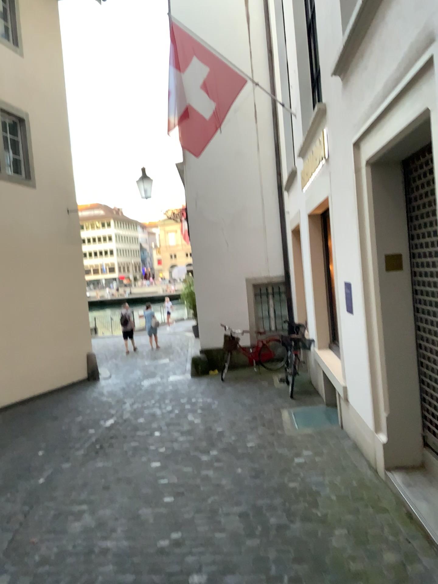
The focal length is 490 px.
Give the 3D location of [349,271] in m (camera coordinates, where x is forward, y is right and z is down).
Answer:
(4.02, 1.08, -0.12)

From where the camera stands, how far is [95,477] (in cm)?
429

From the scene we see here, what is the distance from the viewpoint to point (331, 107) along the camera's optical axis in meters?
4.35

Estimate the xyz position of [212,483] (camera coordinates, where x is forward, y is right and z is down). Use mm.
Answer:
(4004, -48, 1622)

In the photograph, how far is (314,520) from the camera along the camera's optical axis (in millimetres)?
3227

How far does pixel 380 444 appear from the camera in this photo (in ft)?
12.2

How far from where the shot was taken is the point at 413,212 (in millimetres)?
3521

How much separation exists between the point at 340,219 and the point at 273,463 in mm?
2254

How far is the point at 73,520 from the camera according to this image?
363 centimetres

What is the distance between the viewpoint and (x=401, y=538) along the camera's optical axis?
9.30ft

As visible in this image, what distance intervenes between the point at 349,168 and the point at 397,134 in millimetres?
816

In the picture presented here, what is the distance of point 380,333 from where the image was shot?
3.75 metres

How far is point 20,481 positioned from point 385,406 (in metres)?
3.18

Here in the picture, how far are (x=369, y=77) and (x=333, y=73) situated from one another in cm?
98

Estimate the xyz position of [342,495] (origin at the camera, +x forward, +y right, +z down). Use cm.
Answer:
(360, 91, 154)

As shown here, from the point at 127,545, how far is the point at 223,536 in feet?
2.07

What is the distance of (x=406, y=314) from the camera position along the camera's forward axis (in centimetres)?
358

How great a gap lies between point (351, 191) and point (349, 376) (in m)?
1.60
